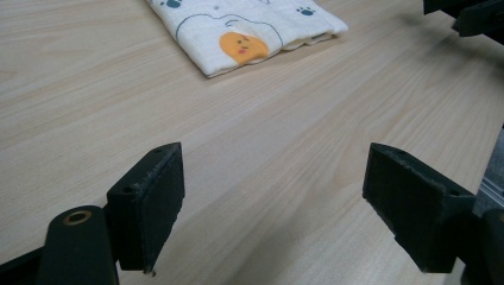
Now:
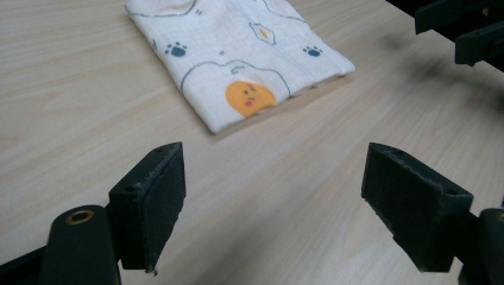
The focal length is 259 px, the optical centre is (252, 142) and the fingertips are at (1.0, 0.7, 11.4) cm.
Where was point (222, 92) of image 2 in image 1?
[216, 39]
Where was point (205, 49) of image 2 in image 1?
[200, 3]
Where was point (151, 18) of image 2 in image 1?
out of view
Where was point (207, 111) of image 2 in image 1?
[201, 54]
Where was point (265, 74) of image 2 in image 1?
[258, 26]
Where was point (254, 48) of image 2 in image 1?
[248, 4]
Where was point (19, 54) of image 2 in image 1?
[18, 2]
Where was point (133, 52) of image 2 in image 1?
[130, 8]
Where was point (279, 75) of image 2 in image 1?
[272, 27]
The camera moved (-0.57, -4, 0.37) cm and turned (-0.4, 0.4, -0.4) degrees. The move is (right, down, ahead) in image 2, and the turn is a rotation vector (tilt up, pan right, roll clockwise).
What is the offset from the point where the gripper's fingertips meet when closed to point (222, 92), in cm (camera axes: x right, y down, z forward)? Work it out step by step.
Match in image 1: (216, 39)
Lens distortion: small
With the camera's turn undone = (216, 39) rotated by (0.4, -0.4, 0.4) degrees = (215, 37)
Disparity in y = 37 - 92 = -55 px
Pixels from centre = 37 - 142 = -105 px
Depth = (focal length * move down - pixels from centre * move ahead) / disparity = (259 * (-4) - (-105) * 0.37) / (-55) = (-1036 - (-38.85)) / (-55) = -997.15 / (-55) = 18.1 cm
Right of the camera = (x - centre x) * depth / focal length = (222 - 252) * 18.1 / 259 = -2.1 cm
Down from the camera = (y - centre y) * depth / focal length = (92 - 142) * 18.1 / 259 = -3.5 cm
Offset = (right, down, depth) - fingertips = (-2.1, -3.5, 18.1) - (1.0, 0.7, 11.4) = (-3.1, -4.2, 6.7) cm
Between the fingers? no
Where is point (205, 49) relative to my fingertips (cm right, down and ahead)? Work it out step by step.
Match in image 1: (200, 3)
Lens distortion: small
With the camera's turn undone = (200, 3) rotated by (0.4, -0.4, 0.4) degrees = (199, 0)
Disparity in y = 0 - 49 = -49 px
Pixels from centre = 0 - 142 = -142 px
Depth = (focal length * move down - pixels from centre * move ahead) / disparity = (259 * (-4) - (-142) * 0.37) / (-49) = (-1036 - (-52.54)) / (-49) = -983.46 / (-49) = 20.1 cm
Right of the camera = (x - centre x) * depth / focal length = (205 - 252) * 20.1 / 259 = -3.6 cm
Down from the camera = (y - centre y) * depth / focal length = (49 - 142) * 20.1 / 259 = -7.2 cm
Offset = (right, down, depth) - fingertips = (-3.6, -7.2, 20.1) - (1.0, 0.7, 11.4) = (-4.6, -7.9, 8.7) cm
Between the fingers? no
